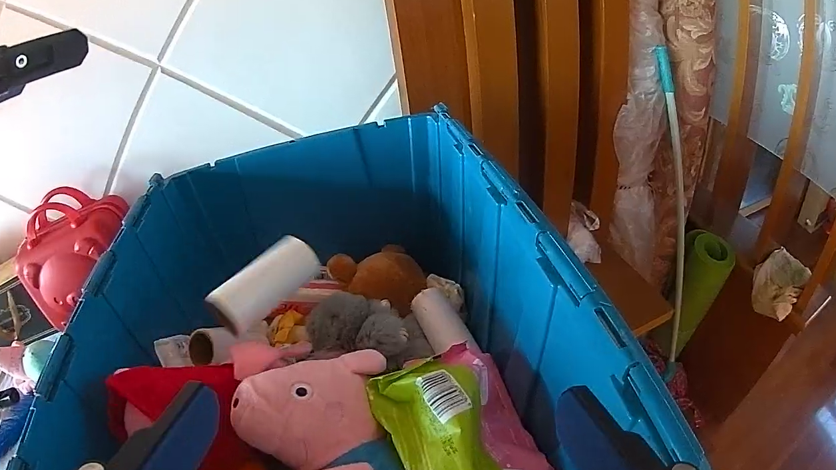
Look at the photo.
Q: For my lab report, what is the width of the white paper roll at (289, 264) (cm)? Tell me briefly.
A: I'd put it at 4.3 cm.
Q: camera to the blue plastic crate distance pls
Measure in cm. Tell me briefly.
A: 56.3 cm.
